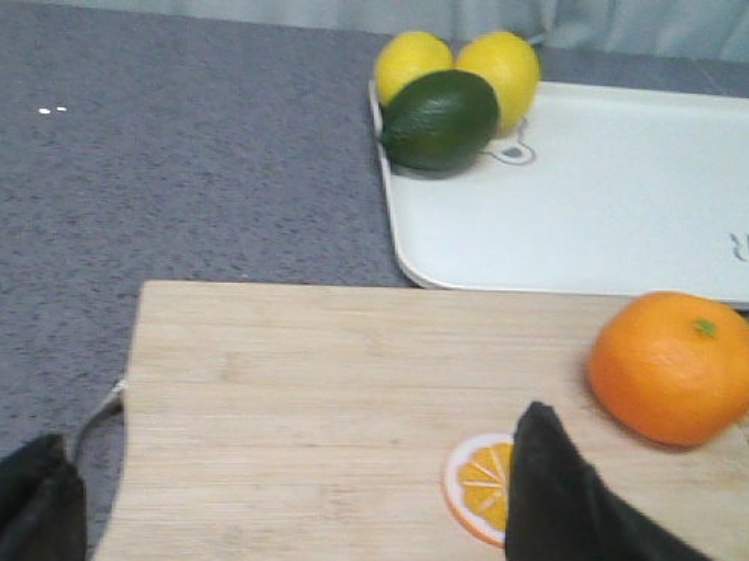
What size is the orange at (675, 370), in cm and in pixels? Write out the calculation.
Physical size ≈ 7.2 cm
Endpoints: (622, 424), (734, 312)
Size in the image = √((734 − 622)² + (424 − 312)²) = 158 px
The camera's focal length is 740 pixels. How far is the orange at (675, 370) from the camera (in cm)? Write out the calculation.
Distance = focal length × physical size ÷ size in the image = 740 × 7.2 ÷ 158 = 33.7 cm
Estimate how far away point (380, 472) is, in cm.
32.8
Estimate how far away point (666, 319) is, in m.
0.34
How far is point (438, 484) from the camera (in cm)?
32.7
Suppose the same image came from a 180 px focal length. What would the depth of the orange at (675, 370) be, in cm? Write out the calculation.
Distance = focal length × physical size ÷ size in the image = 180 × 7.2 ÷ 158 = 8.2 cm
